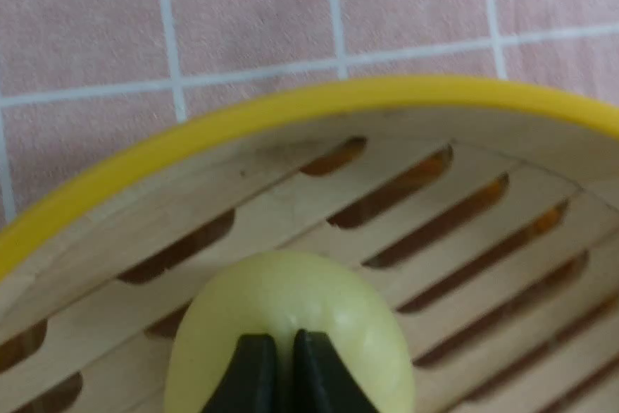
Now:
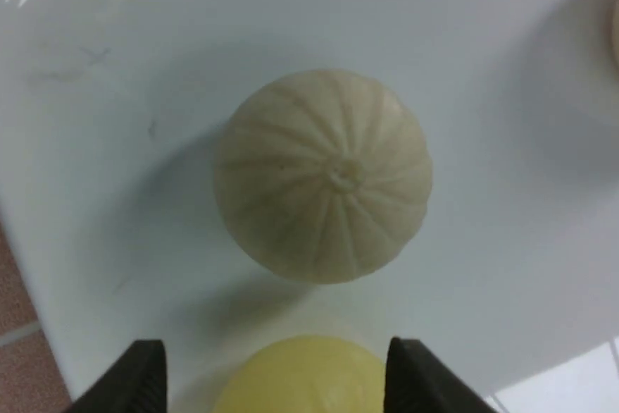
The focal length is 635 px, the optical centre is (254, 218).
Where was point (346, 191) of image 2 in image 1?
out of view
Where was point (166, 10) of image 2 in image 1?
out of view
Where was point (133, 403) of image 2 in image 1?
on the gripper
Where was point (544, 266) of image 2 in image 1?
out of view
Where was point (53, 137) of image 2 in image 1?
out of view
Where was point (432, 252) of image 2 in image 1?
out of view
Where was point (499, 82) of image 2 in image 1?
out of view
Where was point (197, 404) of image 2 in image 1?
out of view
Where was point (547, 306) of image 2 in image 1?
out of view
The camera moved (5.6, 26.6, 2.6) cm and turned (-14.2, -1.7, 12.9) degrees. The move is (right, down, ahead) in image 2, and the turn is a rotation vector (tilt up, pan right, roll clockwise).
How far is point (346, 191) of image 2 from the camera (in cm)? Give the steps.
In image 1: out of view, so can't triangulate
Estimated depth ≈ 13.7 cm
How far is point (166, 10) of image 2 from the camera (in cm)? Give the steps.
In image 1: out of view, so can't triangulate
Estimated depth ≈ 16.5 cm
